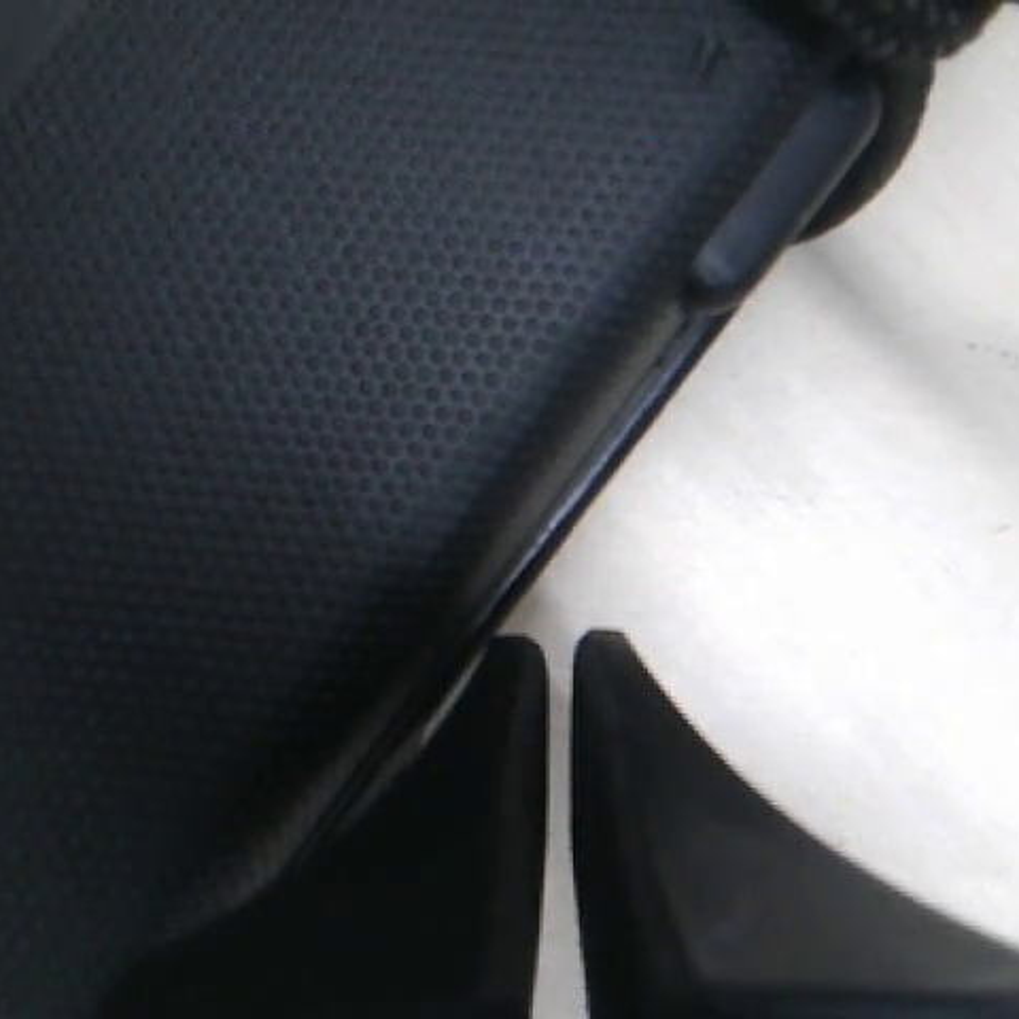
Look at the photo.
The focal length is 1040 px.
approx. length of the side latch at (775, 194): 1.1 inches.
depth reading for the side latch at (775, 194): 4.1 inches.
